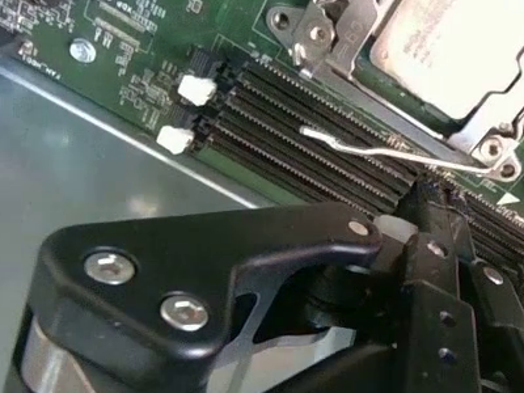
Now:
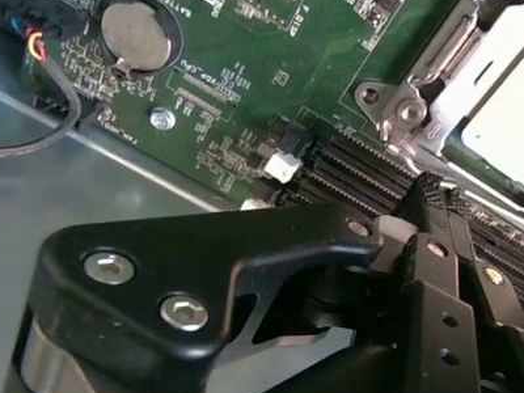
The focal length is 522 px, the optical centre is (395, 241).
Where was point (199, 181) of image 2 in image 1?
[124, 117]
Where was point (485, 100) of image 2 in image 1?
[388, 17]
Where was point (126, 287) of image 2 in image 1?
on the gripper
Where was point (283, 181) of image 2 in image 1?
[198, 105]
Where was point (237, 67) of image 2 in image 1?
out of view
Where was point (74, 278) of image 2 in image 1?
on the gripper
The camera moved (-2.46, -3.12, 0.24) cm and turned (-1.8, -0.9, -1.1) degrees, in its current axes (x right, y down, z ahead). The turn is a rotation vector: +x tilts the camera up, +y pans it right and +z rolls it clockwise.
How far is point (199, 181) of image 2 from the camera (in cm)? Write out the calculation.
Match in image 1: (124, 117)
Lens distortion: small
Corrected for the turn = (124, 117) rotated by (1.8, 0.9, 1.1) degrees = (135, 95)
Shift in y = 95 - 181 = -86 px
Pixels from centre = 95 - 241 = -146 px
Depth = (focal length * move down - pixels from centre * move ahead) / shift = (522 * (-3.12) - (-146) * 0.24) / (-86) = (-1628.64 - (-35.04)) / (-86) = -1593.6 / (-86) = 18.5 cm
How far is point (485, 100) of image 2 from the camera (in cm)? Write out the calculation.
Match in image 1: (388, 17)
Lens distortion: small
Corrected for the turn = (388, 17) rotated by (1.8, 0.9, 1.1) degrees = (401, -3)
Shift in y = -3 - 100 = -103 px
Pixels from centre = -3 - 241 = -244 px
Depth = (focal length * move down - pixels from centre * move ahead) / shift = (522 * (-3.12) - (-244) * 0.24) / (-103) = (-1628.64 - (-58.56)) / (-103) = -1570.08 / (-103) = 15.2 cm
